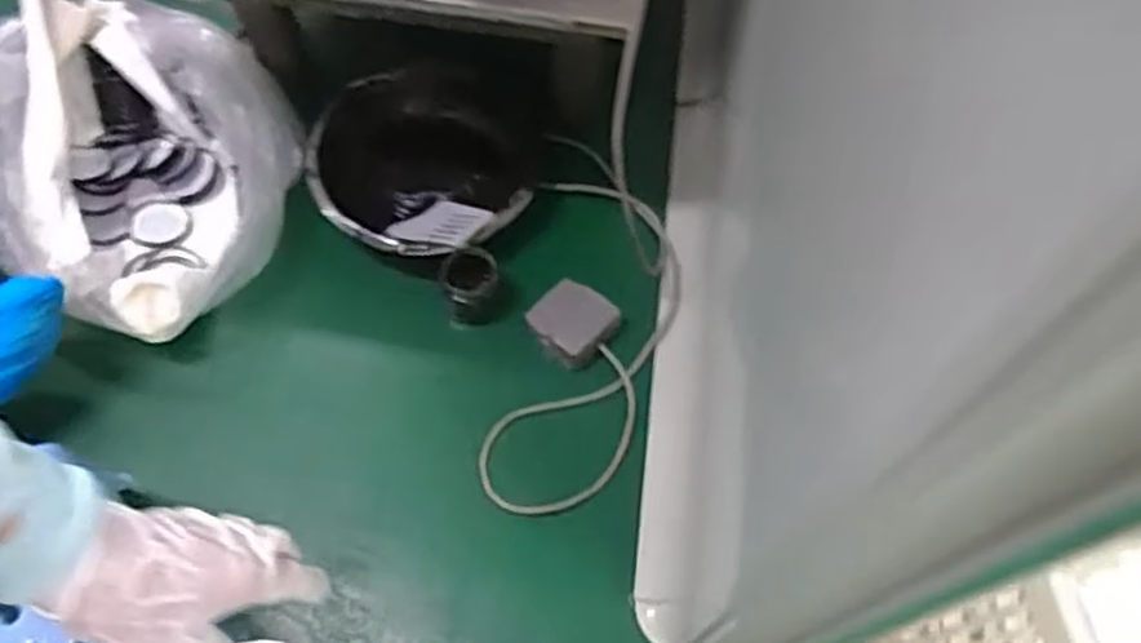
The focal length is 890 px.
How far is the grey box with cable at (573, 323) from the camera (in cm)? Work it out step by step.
Opposite edges: (537, 300), (597, 351)
Real size ≈ 8.7 cm
Size in pixels = √((597 − 537)² + (351 − 300)²) = 79 px
Distance = focal length × real size ÷ size in pixels = 890 × 8.7 ÷ 79 = 98.0 cm
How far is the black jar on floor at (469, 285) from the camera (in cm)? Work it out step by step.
Opposite edges: (469, 246), (469, 325)
Real size ≈ 8.8 cm
Size in pixels = 325 − 246 = 79 px
Distance = focal length × real size ÷ size in pixels = 890 × 8.8 ÷ 79 = 99.1 cm
